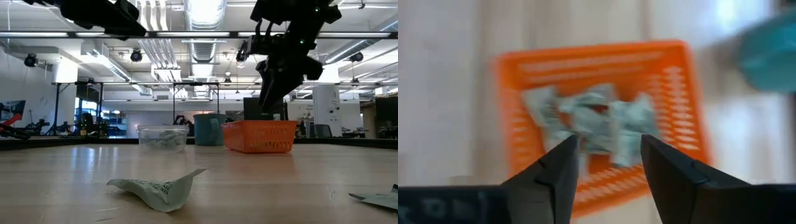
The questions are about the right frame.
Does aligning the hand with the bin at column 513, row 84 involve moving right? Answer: nope
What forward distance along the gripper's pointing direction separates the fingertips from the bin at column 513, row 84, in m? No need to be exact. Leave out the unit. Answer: 0.05
